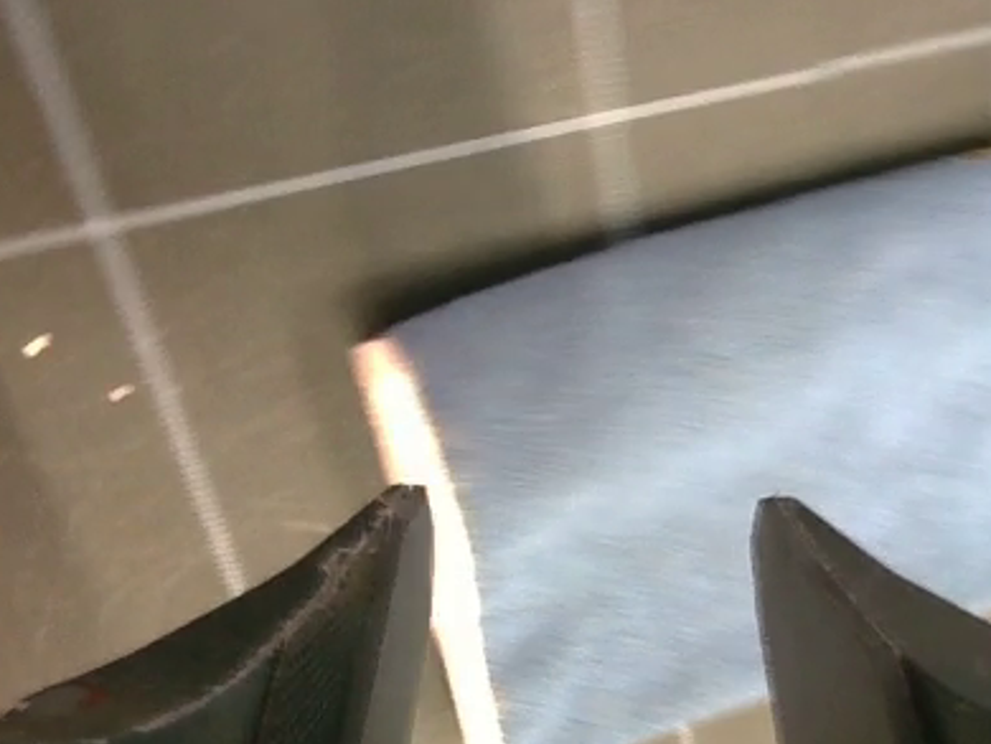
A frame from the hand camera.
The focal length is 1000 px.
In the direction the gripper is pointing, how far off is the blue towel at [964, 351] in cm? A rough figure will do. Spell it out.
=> Nine centimetres.
